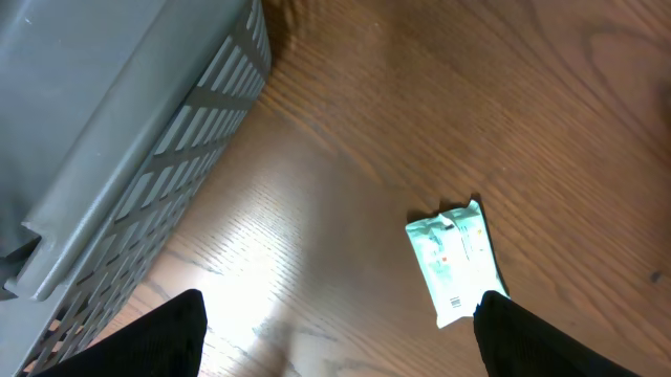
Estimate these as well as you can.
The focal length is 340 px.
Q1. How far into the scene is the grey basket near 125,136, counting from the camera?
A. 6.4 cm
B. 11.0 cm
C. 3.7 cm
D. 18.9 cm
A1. B.

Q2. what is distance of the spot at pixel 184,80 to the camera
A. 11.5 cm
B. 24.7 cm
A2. A.

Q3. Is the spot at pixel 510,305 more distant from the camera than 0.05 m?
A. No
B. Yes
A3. B.

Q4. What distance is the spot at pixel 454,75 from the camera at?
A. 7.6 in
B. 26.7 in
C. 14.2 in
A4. C.

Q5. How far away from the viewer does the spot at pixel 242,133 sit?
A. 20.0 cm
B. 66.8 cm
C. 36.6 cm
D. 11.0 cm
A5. C.

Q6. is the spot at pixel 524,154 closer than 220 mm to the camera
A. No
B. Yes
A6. A.

